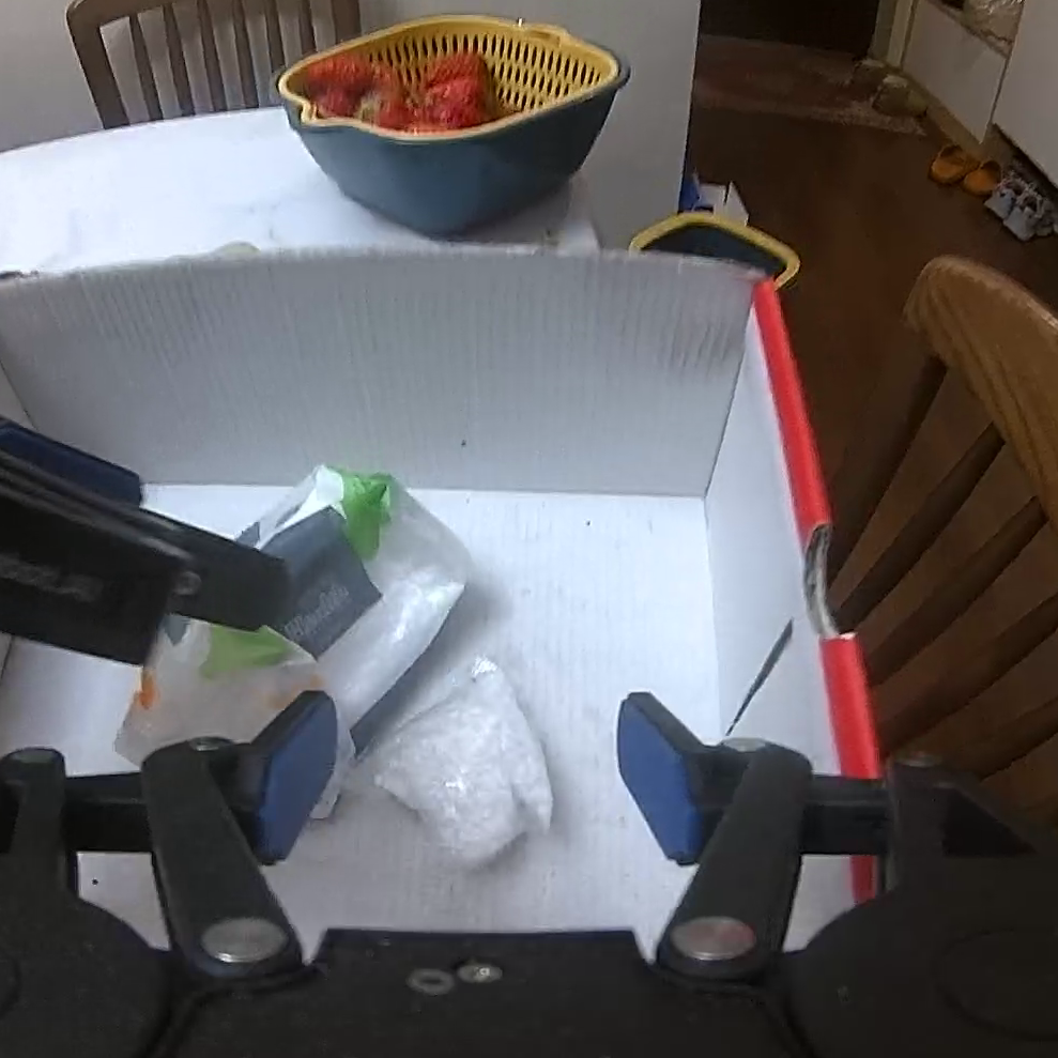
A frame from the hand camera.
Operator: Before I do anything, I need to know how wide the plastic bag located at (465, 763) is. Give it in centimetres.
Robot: roughly 4.3 cm
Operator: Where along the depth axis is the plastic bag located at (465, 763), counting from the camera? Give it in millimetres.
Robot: roughly 237 mm
